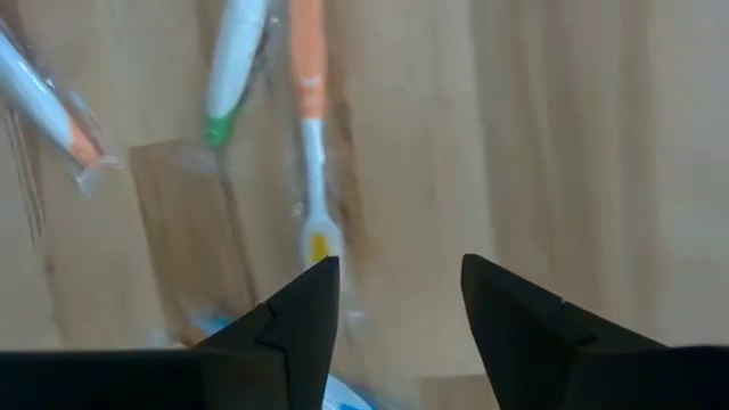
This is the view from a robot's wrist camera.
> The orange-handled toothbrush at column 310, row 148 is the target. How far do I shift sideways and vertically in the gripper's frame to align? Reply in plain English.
You'd move 0.033 meters to the left and 0.028 meters up.
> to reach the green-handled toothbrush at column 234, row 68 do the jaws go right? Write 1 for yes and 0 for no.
0
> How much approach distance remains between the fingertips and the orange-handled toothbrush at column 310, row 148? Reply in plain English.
Approx. 0.035 meters.
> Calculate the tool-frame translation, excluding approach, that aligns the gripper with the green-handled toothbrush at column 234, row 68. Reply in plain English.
To line the gripper up with the green-handled toothbrush at column 234, row 68 in its own frame, it should move 0.059 meters to the left and 0.055 meters up.
